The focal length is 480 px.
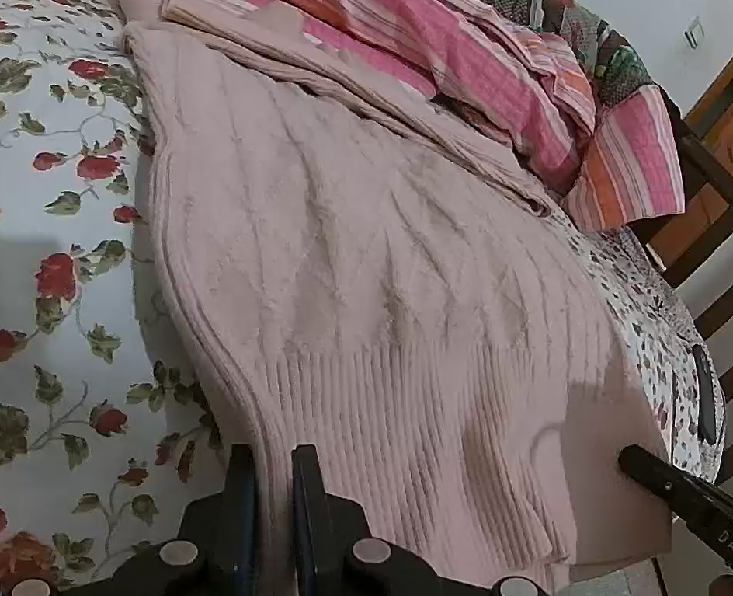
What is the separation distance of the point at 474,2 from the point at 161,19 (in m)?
0.53

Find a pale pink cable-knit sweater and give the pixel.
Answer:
(357, 280)

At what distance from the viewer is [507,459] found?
0.17m

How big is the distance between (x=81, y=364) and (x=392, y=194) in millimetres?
153

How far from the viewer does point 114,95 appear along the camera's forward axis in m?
0.15

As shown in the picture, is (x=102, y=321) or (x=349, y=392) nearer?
(x=102, y=321)

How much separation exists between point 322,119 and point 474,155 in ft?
0.53

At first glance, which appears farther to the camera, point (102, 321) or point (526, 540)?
point (526, 540)

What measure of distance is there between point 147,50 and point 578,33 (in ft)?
2.62

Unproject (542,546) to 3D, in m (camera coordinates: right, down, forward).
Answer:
(0.076, 0.096, 0.166)

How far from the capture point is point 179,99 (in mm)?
164

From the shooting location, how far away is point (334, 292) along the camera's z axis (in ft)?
0.52

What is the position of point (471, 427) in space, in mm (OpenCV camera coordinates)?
(41, 47, 173)

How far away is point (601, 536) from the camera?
21.2 centimetres

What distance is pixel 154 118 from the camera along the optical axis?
0.496 feet

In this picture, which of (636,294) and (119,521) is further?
(636,294)

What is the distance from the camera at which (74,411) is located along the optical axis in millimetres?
105

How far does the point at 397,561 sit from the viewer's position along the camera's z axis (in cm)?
7.3
